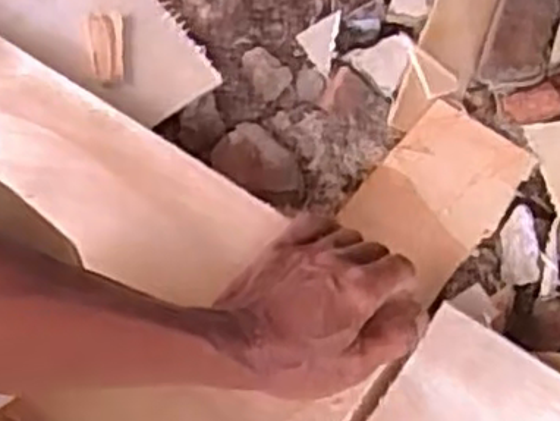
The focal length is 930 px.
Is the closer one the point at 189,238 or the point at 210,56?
the point at 189,238

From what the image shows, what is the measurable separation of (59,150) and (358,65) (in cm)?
26.7

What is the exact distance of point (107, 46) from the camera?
0.744 metres

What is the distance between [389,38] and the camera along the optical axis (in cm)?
79.1

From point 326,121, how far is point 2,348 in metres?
0.405

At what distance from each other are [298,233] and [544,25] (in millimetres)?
342

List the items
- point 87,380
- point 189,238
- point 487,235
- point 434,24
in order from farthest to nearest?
1. point 434,24
2. point 487,235
3. point 189,238
4. point 87,380

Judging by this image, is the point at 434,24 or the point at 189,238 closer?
the point at 189,238

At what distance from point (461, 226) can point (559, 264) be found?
0.079m

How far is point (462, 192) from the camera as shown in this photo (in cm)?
73.1

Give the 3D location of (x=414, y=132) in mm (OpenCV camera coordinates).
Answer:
(110, -64, 760)

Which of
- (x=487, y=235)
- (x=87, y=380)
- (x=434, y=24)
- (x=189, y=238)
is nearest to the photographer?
(x=87, y=380)

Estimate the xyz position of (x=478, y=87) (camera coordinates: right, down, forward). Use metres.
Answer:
(0.171, -0.106, 0.791)

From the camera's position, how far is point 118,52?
0.742m

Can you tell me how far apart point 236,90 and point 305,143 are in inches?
2.79

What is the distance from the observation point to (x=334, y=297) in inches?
21.51

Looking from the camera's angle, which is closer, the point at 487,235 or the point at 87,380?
the point at 87,380

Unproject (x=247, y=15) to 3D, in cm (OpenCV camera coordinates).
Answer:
(-2.8, -16.5, 78.2)

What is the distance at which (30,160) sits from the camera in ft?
2.157

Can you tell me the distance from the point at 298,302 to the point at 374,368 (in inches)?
2.32

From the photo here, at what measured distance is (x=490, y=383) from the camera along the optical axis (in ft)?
1.982

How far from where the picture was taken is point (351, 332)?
1.775 ft

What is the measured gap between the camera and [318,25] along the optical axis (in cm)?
79.4
